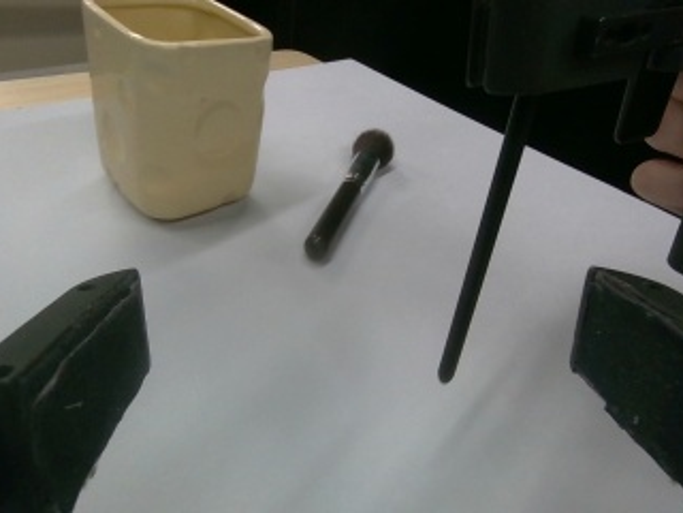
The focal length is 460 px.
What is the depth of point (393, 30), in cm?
102.3
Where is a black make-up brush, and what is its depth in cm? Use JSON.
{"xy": [346, 199], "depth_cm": 31.6}
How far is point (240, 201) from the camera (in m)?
0.316
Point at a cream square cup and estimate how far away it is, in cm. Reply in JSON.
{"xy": [176, 101], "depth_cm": 23.0}
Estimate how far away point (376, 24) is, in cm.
105.4
